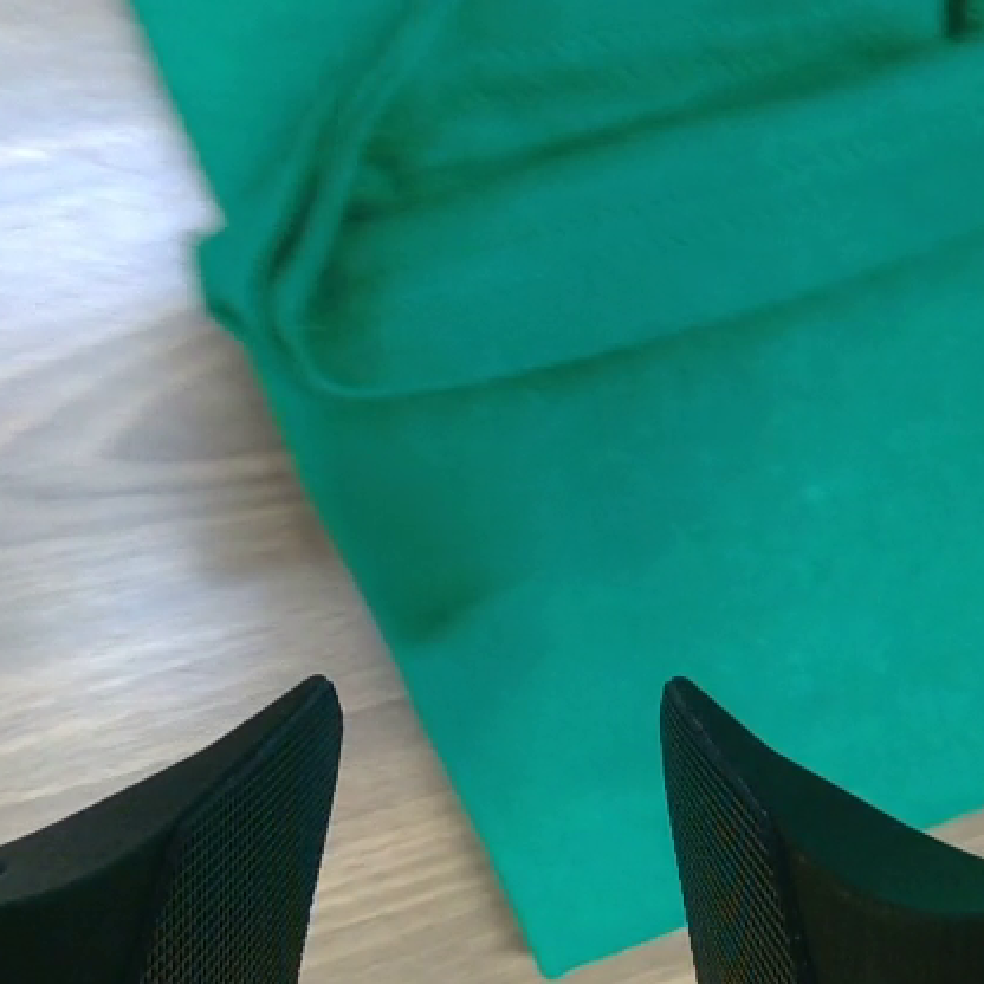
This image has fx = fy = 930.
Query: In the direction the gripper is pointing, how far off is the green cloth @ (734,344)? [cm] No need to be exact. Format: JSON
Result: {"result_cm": 6}
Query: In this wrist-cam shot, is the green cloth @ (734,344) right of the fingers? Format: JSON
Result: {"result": true}
